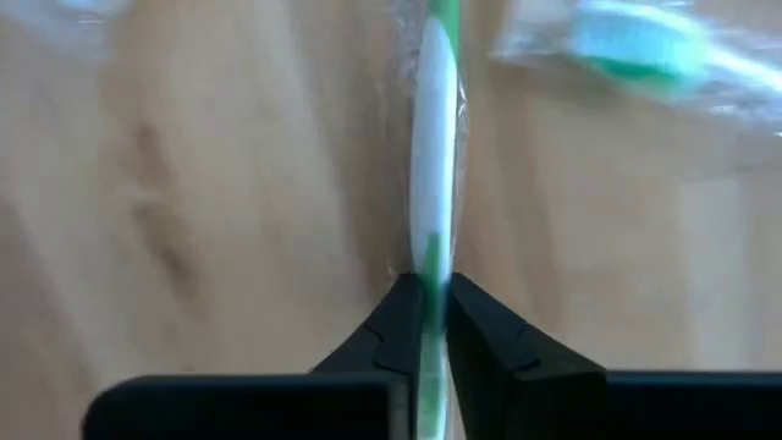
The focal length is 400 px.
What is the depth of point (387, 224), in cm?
10.4
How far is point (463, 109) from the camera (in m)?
0.098
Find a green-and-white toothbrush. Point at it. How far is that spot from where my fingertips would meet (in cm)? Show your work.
Where the fingertips would meet: at (437, 286), depth ≈ 10.9 cm
Green-and-white toothbrush: at (435, 209), depth ≈ 9.8 cm
Ahead = object depth − fingertip depth = 9.8 − 10.9 = -1.1 cm
Right of the fingertips ≈ -0.1 cm
Down from the fingertips ≈ -2.1 cm
Straight-line distance = √(ahead² + right² + down²) = √((-1.1)² + (-0.1)² + (-2.1)²) = 2.4 cm
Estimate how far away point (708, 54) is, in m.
0.090
